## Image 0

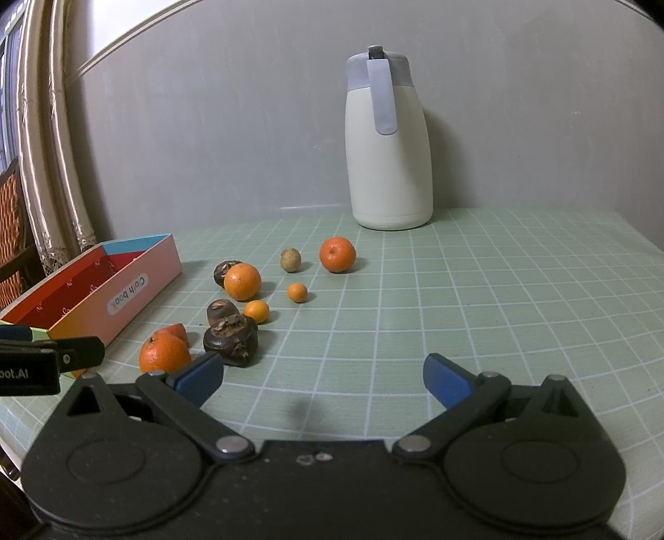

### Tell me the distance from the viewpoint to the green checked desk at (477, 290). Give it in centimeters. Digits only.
26.3

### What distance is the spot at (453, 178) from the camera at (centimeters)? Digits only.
47.9

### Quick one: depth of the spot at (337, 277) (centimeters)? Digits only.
32.4

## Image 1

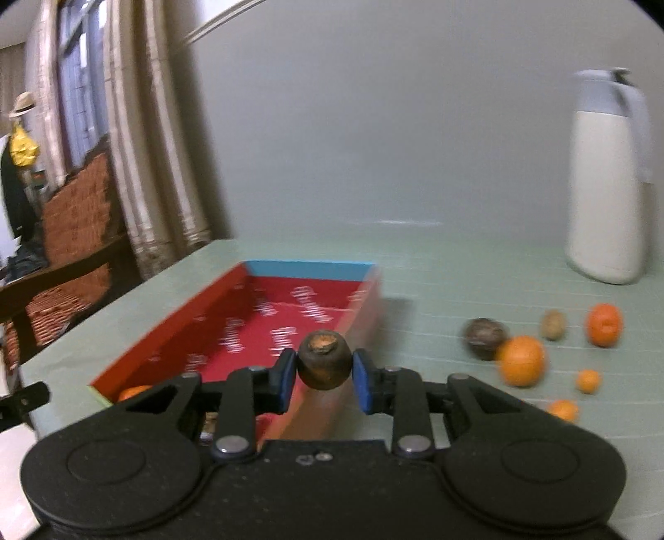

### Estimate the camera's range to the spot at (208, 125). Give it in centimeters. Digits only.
61.5

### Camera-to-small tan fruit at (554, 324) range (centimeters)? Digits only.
20.8

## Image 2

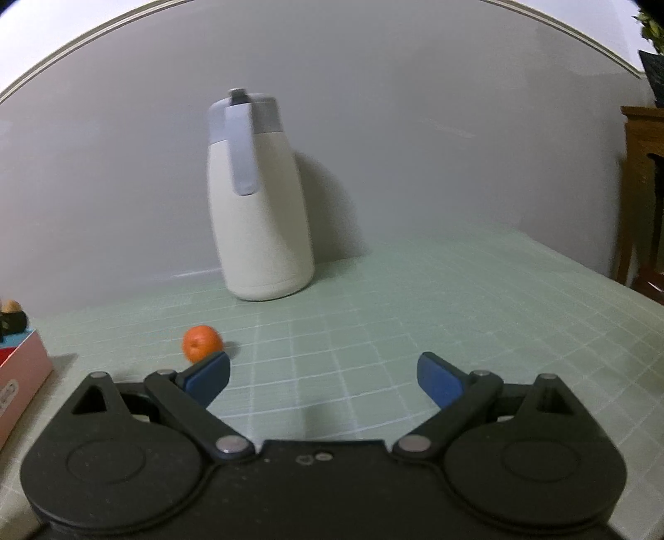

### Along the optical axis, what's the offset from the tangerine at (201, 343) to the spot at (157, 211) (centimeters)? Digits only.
19.5

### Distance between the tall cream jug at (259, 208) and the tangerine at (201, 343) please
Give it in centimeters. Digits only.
16.5

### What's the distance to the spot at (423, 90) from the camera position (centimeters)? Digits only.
42.3

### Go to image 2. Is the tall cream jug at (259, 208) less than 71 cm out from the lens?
Yes

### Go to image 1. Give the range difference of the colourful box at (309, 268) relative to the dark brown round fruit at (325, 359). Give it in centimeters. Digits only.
20.3

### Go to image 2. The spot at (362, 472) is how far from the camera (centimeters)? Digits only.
4.9

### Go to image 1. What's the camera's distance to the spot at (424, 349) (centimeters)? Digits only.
25.2

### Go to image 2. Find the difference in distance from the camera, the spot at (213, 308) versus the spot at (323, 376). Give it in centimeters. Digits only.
14.3

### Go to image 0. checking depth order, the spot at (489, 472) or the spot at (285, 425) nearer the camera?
spot at (489, 472)

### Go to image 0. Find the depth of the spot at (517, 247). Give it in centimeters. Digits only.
33.0

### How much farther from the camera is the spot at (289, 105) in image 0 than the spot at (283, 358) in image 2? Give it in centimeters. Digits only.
21.9

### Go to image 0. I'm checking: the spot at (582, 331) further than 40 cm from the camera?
No

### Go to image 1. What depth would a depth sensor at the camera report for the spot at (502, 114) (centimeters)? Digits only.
34.4

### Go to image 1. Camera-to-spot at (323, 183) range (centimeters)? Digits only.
55.0

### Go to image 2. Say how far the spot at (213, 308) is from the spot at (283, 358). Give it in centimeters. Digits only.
15.9

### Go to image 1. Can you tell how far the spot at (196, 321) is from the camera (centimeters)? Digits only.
28.8

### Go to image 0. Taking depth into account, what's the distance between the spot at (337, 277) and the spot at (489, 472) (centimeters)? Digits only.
28.4

